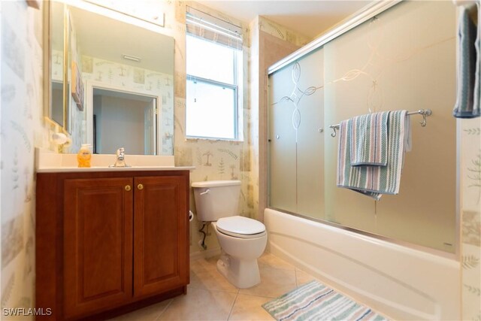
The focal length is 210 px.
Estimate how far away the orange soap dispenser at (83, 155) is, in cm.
128.8
